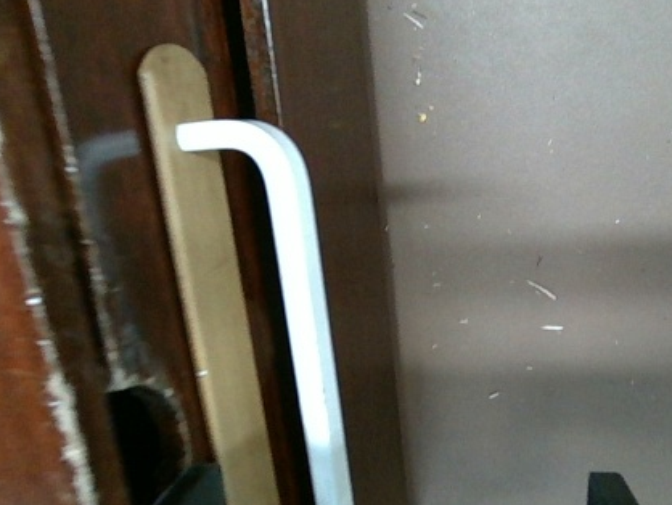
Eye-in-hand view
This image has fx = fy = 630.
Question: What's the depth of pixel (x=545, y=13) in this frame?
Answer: 277 mm

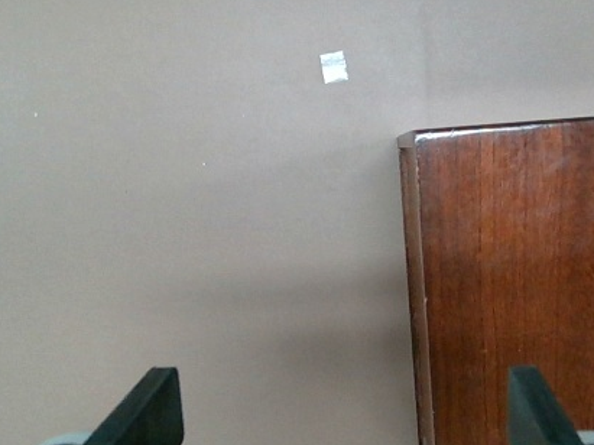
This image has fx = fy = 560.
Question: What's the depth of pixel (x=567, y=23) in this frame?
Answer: 532 mm

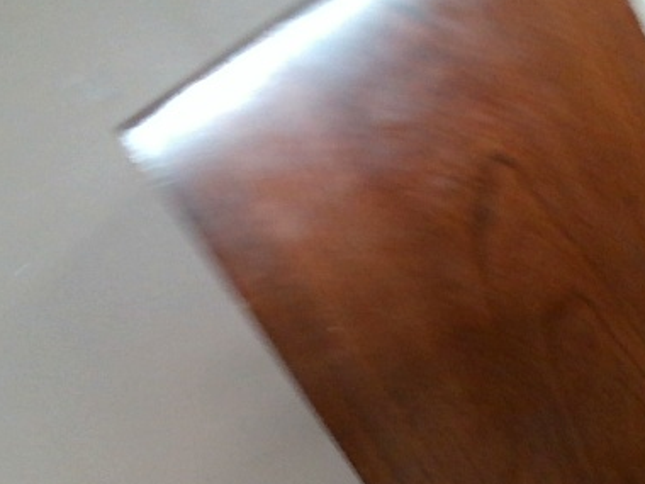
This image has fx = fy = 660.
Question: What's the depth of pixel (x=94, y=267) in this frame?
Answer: 581 mm

